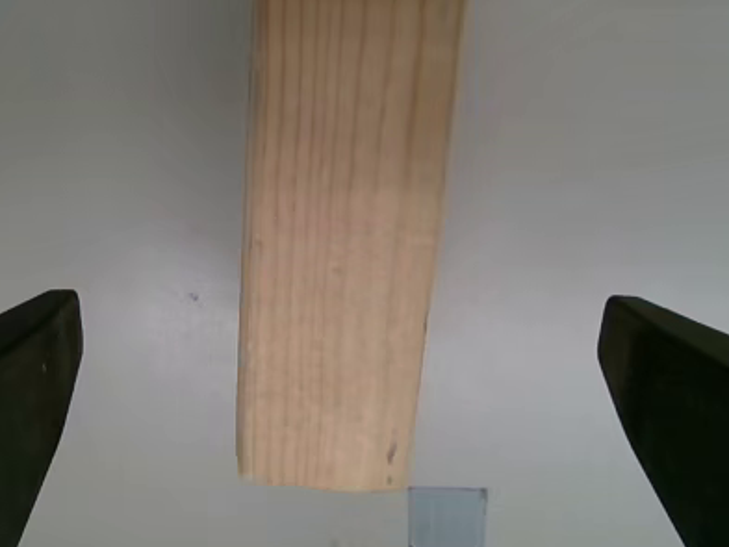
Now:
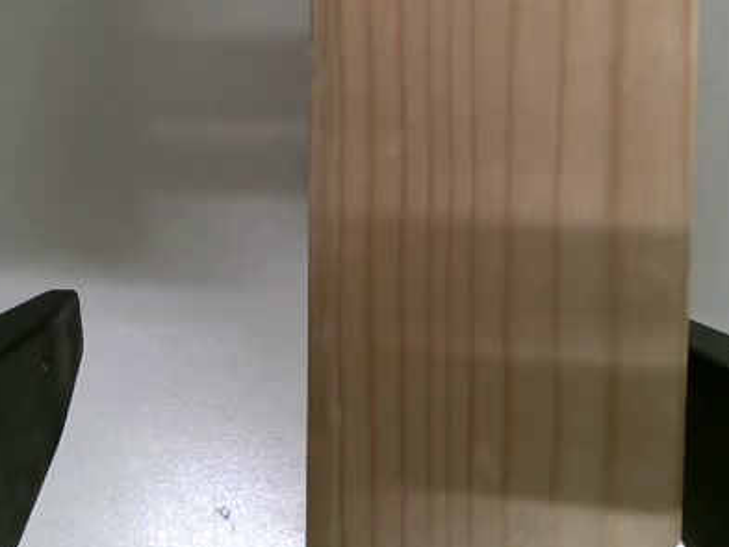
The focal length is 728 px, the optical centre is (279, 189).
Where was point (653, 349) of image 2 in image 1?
moved
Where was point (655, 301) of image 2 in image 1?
moved
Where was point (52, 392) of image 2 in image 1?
on the gripper
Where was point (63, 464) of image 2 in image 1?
[84, 263]
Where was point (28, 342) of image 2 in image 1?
on the gripper
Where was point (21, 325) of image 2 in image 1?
on the gripper
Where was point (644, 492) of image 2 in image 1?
moved
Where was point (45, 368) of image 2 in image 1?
on the gripper
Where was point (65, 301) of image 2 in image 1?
on the gripper
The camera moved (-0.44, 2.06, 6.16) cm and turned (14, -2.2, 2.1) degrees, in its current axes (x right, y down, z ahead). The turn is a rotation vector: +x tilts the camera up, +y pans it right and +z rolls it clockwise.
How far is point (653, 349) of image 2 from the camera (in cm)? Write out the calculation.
Same point in image 1: it moved, so can't triangulate
Estimated depth ≈ 6.7 cm
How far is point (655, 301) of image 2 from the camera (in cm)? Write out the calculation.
Same point in image 1: it moved, so can't triangulate
Estimated depth ≈ 6.7 cm
